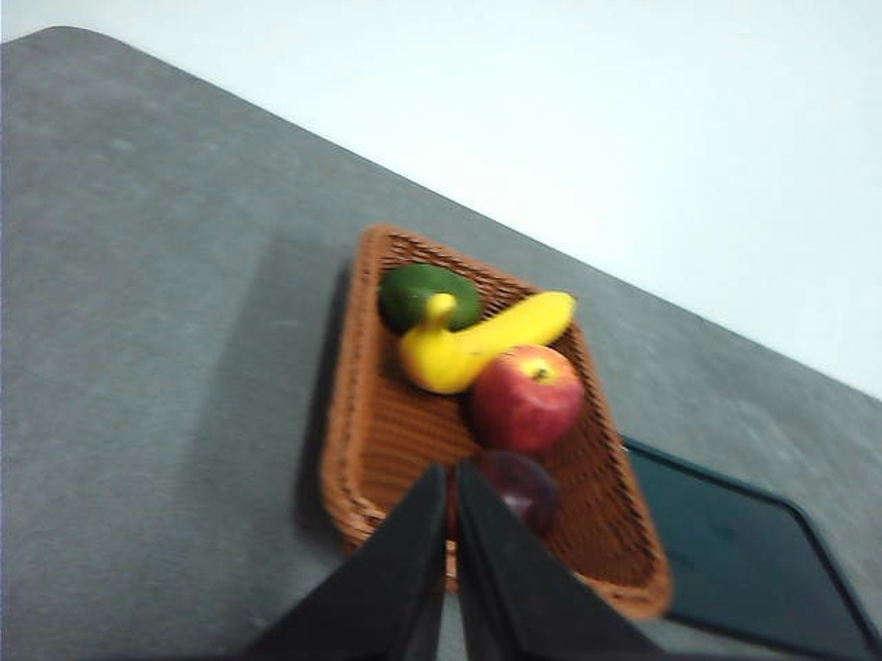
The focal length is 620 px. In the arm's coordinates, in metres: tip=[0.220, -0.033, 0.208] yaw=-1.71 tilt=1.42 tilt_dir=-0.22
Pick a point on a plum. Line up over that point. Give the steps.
Plum: pixel (521, 486)
Where the gripper would land: below the image
Offset right in the image ≈ 0.095 m
Offset up in the image ≈ 0.145 m
Image right, in the arm's axes = (cos(yaw), sin(yaw)) = (cos(-1.71), sin(-1.71)) = (-0.139, -0.990)
Image up, in the arm's axes = (-sin(yaw), cos(yaw)) = (0.990, -0.139)
Move = offset right * image right + offset up * image up = 0.095 * (-0.139, -0.990) + 0.145 * (0.990, -0.139) = (0.130, -0.114) m
Goal = tip + move = (0.220, -0.033) + (0.130, -0.114) = (0.350, -0.147) m
Length of the move = sqrt(0.130^2 + (-0.114)^2) = 0.173 m
Lined up before moving (within 0.02 m)? 0.173 >= 0.02, so no
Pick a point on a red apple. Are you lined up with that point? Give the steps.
Red apple: pixel (524, 398)
Where the gripper would land: below the image
Offset right in the image ≈ 0.104 m
Offset up in the image ≈ 0.219 m
Image right, in the arm's axes = (cos(yaw), sin(yaw)) = (cos(-1.71), sin(-1.71)) = (-0.139, -0.990)
Image up, in the arm's axes = (-sin(yaw), cos(yaw)) = (0.990, -0.139)
Move = offset right * image right + offset up * image up = 0.104 * (-0.139, -0.990) + 0.219 * (0.990, -0.139) = (0.202, -0.133) m
Goal = tip + move = (0.220, -0.033) + (0.202, -0.133) = (0.422, -0.166) m
Length of the move = sqrt(0.202^2 + (-0.133)^2) = 0.242 m
Lined up (within 0.02 m)? 0.242 >= 0.02, so no
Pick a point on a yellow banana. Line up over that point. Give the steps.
Yellow banana: pixel (477, 346)
Where the gripper would land: below the image
Offset right in the image ≈ 0.078 m
Offset up in the image ≈ 0.274 m
Image right, in the arm's axes = (cos(yaw), sin(yaw)) = (cos(-1.71), sin(-1.71)) = (-0.139, -0.990)
Image up, in the arm's axes = (-sin(yaw), cos(yaw)) = (0.990, -0.139)
Move = offset right * image right + offset up * image up = 0.078 * (-0.139, -0.990) + 0.274 * (0.990, -0.139) = (0.260, -0.115) m
Goal = tip + move = (0.220, -0.033) + (0.260, -0.115) = (0.480, -0.148) m
Length of the move = sqrt(0.260^2 + (-0.115)^2) = 0.284 m
Lined up before moving (within 0.02 m)? 0.284 >= 0.02, so no
